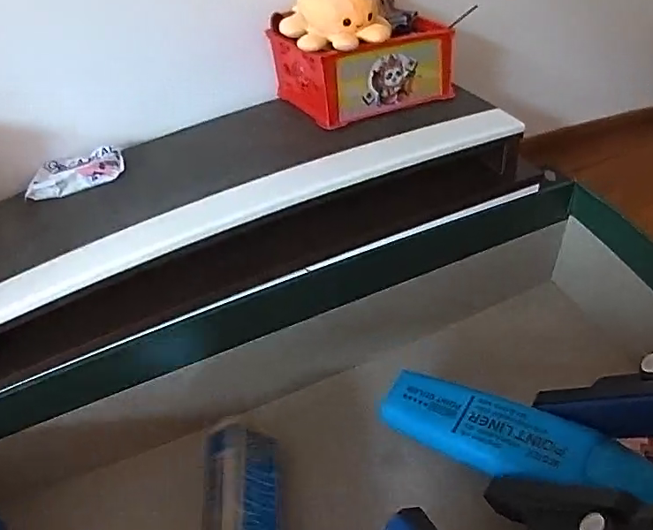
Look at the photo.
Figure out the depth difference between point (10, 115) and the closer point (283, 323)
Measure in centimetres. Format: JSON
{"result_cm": 70.5}
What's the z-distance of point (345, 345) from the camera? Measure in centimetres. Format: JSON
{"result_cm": 20.2}
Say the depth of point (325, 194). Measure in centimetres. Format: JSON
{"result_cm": 88.1}
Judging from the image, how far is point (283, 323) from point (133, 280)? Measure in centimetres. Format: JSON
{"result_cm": 69.2}
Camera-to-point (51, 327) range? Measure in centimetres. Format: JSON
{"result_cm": 77.3}
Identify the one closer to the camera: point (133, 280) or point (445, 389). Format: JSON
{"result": "point (445, 389)"}
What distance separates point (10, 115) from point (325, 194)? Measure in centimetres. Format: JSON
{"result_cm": 60.9}
